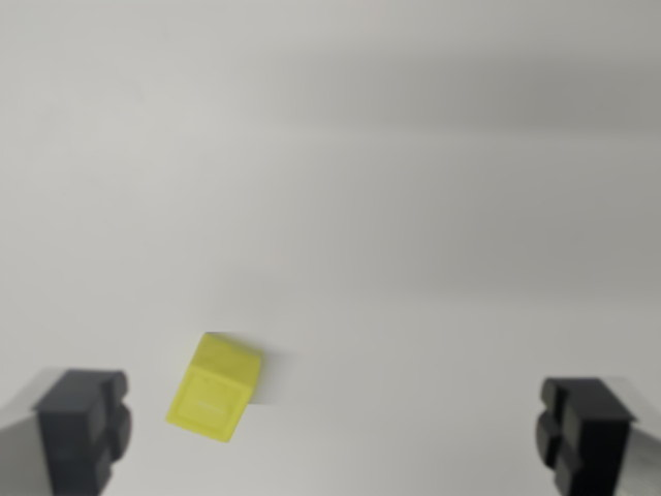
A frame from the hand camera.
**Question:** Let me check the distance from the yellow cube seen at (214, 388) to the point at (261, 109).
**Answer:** 22.0 cm

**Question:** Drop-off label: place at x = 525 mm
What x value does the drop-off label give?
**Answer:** The label gives x = 525 mm.

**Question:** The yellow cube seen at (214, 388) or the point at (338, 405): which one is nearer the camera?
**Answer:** the yellow cube seen at (214, 388)

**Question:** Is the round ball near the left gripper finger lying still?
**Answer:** There's no round ball there; the object near the left finger is block-shaped.

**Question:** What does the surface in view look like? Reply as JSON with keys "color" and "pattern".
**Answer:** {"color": "light grey-white", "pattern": "plain"}

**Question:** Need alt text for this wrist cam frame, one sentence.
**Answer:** A small yellow block sits on a plain pale surface, with dark gripper fingertips at the lower left and right edges.

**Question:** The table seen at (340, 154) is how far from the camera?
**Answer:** 41.1 cm

